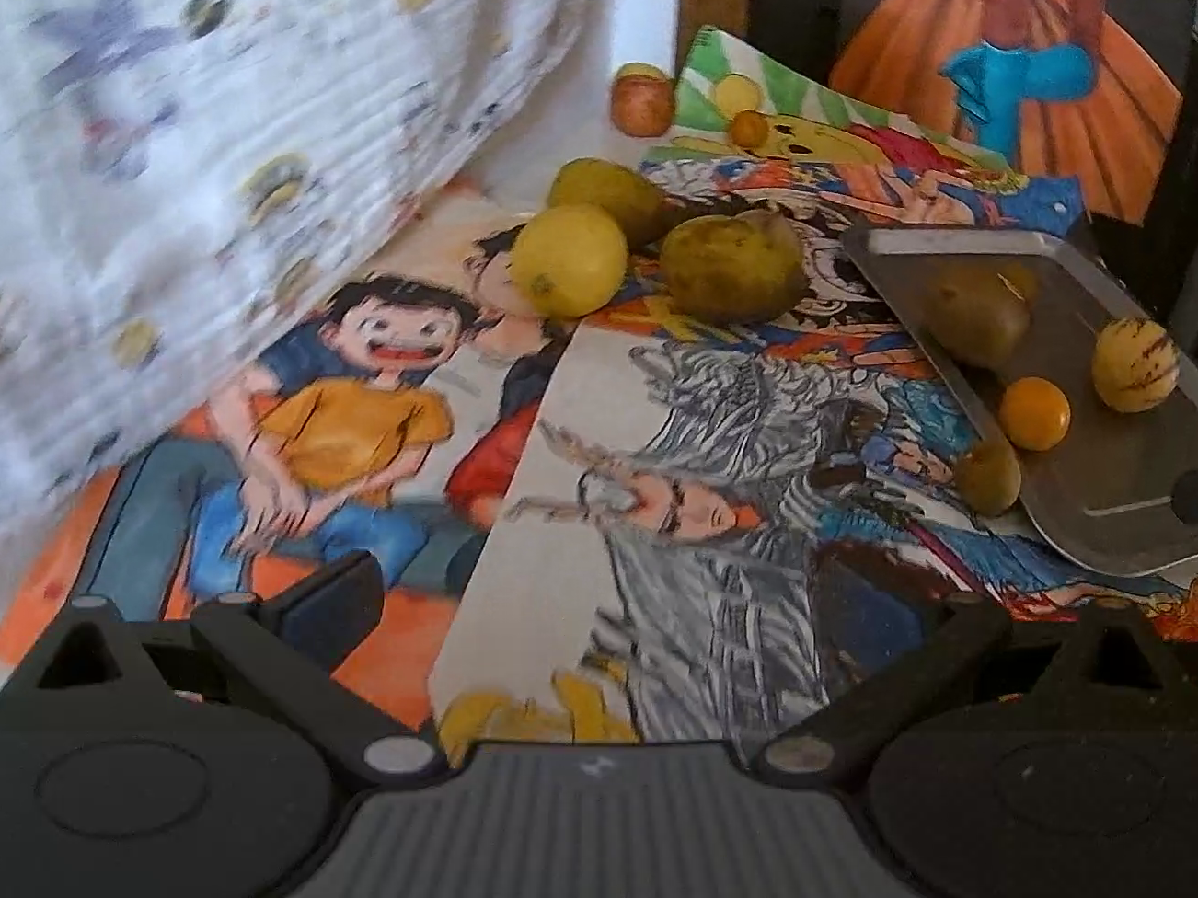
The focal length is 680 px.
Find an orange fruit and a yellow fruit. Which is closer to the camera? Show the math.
Orange fruit: at (1036, 410), depth ≈ 25.9 cm
Yellow fruit: at (571, 252), depth ≈ 31.4 cm
Comparison: 25.9 < 31.4
Closer: orange fruit
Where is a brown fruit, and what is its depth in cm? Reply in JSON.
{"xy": [974, 315], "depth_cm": 29.0}
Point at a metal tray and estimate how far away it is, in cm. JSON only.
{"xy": [1098, 498], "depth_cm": 24.4}
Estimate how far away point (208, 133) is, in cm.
19.0
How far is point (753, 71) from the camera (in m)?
0.66
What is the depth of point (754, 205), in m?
0.49
